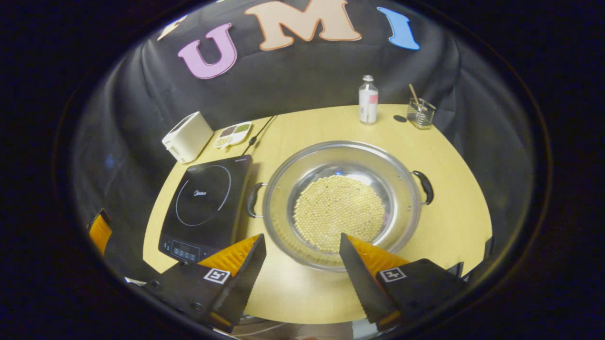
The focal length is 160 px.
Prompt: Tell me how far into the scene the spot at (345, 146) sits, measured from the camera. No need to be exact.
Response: I'd estimate 32cm.

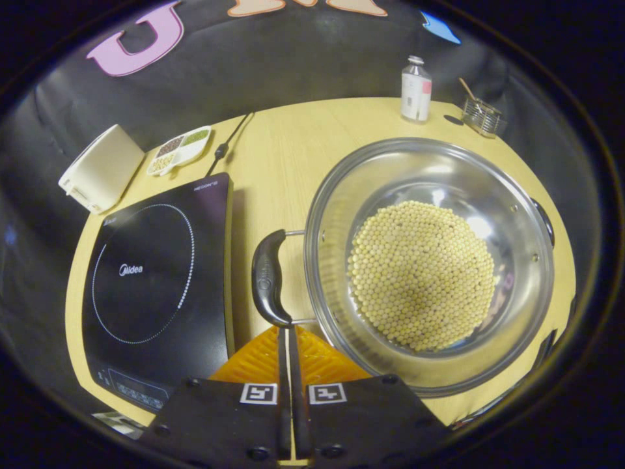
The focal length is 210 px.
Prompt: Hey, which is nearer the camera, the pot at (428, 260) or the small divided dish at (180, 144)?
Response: That would be the pot.

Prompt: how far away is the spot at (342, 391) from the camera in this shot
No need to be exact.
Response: 6cm from the camera.

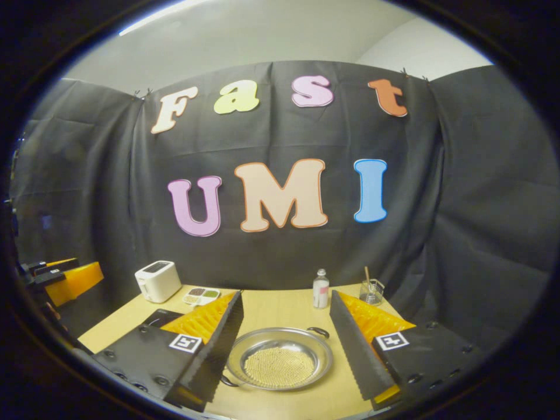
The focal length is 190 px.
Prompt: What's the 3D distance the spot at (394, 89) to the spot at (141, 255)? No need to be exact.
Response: Estimated: 185cm.

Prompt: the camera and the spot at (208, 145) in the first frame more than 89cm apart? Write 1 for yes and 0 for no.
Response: 0

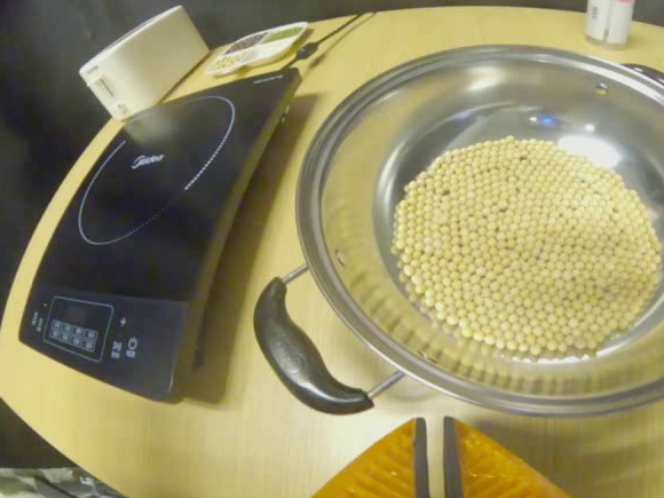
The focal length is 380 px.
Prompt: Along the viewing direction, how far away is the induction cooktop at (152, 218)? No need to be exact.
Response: Roughly 28cm.

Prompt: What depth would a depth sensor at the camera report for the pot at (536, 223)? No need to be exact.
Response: Looks like 22cm.

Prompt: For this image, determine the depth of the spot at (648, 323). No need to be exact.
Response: It's roughly 15cm from the lens.

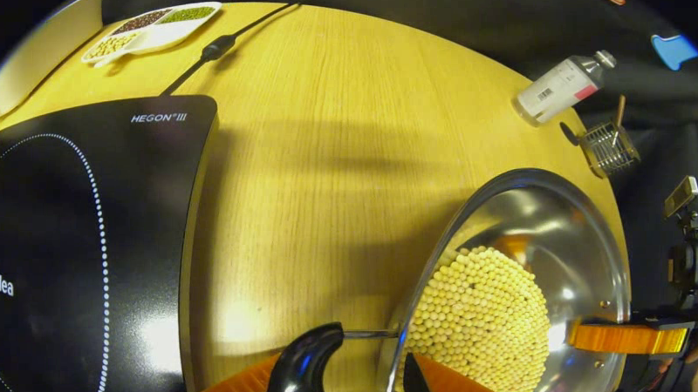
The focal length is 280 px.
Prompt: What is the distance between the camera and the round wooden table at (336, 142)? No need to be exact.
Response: Close to 20cm.

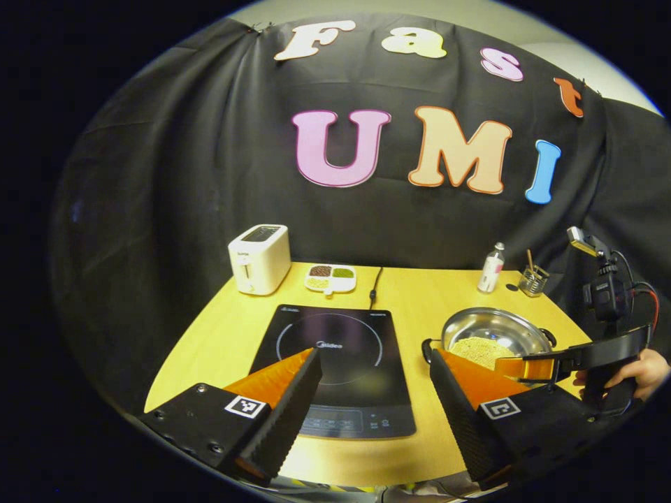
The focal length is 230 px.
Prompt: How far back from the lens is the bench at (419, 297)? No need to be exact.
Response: 61cm, roughly.

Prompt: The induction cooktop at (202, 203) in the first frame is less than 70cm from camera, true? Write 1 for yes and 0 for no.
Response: 1

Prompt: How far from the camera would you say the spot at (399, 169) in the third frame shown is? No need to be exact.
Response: Roughly 76cm.

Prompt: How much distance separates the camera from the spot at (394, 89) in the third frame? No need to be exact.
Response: About 72cm from the camera.

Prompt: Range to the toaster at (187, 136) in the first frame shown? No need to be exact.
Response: Roughly 49cm.

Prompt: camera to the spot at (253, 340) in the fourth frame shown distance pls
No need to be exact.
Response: Looks like 26cm.

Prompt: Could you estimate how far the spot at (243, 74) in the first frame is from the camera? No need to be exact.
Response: Close to 46cm.

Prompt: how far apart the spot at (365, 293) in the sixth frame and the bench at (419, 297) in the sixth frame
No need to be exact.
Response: About 16cm, straight-line.

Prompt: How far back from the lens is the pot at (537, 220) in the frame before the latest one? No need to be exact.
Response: That's 18cm.

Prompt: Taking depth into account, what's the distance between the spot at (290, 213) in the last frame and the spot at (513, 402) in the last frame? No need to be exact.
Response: I'd say 77cm.

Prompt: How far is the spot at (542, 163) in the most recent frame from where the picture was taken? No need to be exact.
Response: Estimated at 49cm.

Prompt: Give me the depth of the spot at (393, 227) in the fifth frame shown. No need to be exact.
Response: About 19cm from the camera.

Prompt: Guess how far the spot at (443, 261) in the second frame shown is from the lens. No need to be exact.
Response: The depth is 20cm.

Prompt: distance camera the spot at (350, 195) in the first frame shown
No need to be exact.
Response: Close to 31cm.

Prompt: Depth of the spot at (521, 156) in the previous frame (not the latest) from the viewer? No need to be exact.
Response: About 28cm.

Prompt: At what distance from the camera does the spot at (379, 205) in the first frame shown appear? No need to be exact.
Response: Depth: 28cm.

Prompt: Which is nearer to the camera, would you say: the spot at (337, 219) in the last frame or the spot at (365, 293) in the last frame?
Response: The spot at (365, 293) in the last frame.

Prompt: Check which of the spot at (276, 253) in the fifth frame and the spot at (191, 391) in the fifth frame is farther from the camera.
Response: The spot at (276, 253) in the fifth frame is the farther one.

